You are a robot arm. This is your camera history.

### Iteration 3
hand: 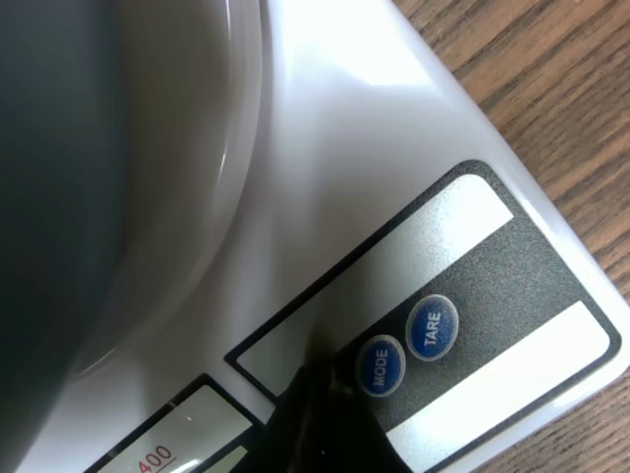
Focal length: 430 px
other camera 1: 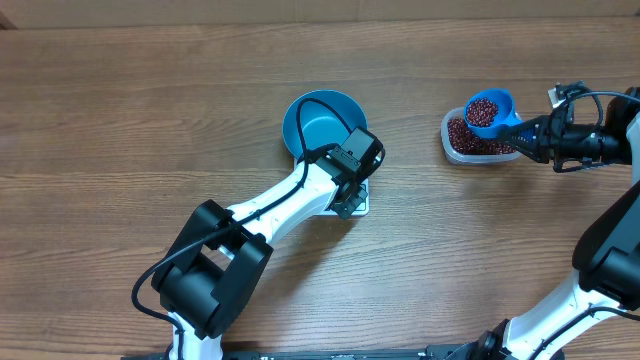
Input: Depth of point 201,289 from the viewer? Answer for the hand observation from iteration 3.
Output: 3.5 inches.

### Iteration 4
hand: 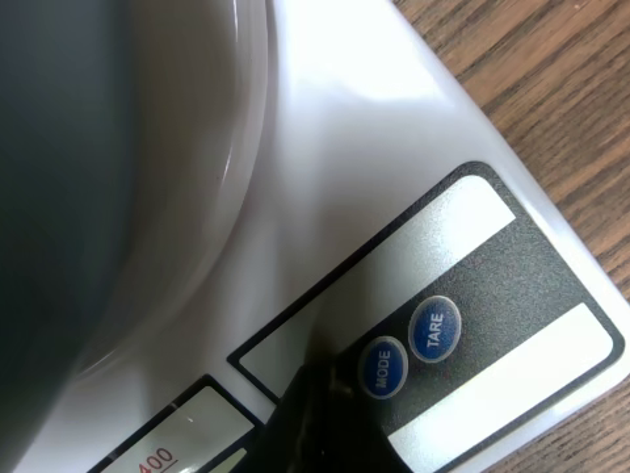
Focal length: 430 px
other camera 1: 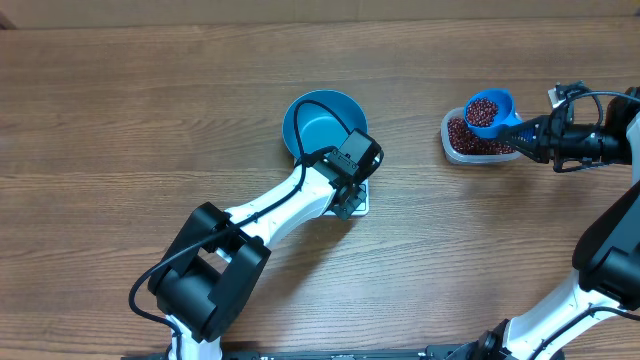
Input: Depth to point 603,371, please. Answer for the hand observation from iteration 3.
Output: 3.6 inches.
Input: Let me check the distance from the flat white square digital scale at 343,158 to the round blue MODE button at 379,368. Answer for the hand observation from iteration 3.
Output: 1.8 inches.
